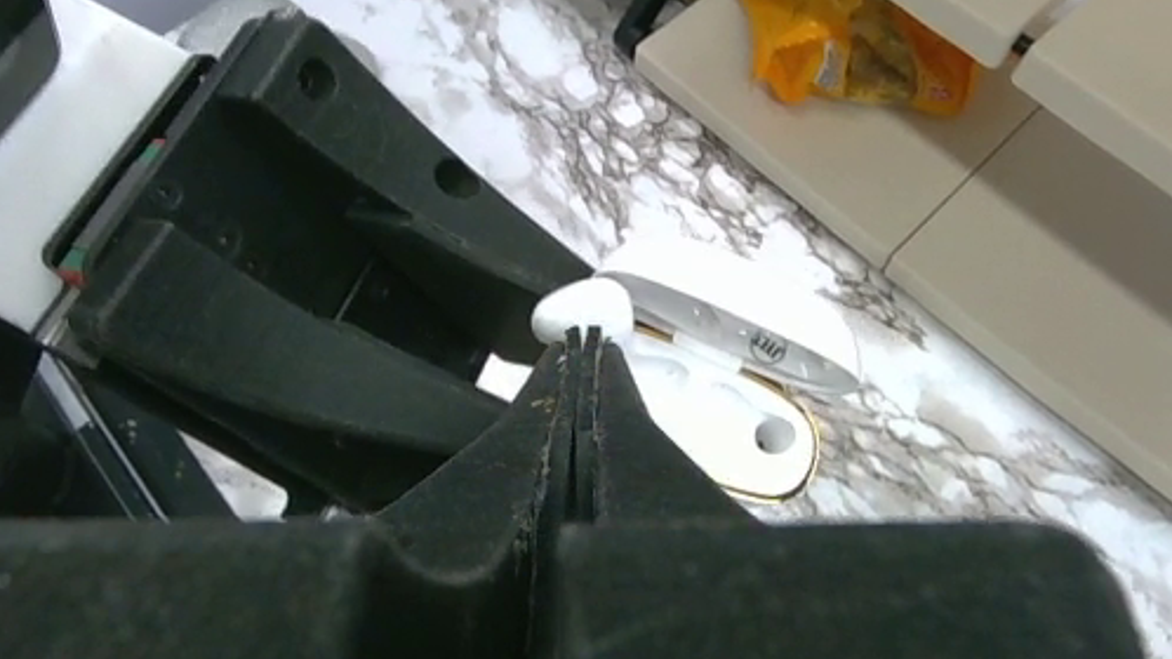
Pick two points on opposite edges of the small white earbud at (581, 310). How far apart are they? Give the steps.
Actual size ~ 1.8 cm
Endpoints: (538, 308), (632, 314)
Apparent size = sqrt((632 - 538)**2 + (314 - 308)**2) = 94 px
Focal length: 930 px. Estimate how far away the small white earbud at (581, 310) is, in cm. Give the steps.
Distance from the camera = focal length * actual size / apparent size = 930 * 1.8 / 94 = 17.8 cm
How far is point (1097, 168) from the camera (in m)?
0.61
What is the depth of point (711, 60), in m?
0.65
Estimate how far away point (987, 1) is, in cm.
41.3
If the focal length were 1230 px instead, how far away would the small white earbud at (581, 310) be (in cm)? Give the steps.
Distance from the camera = focal length * actual size / apparent size = 1230 * 1.8 / 94 = 23.6 cm
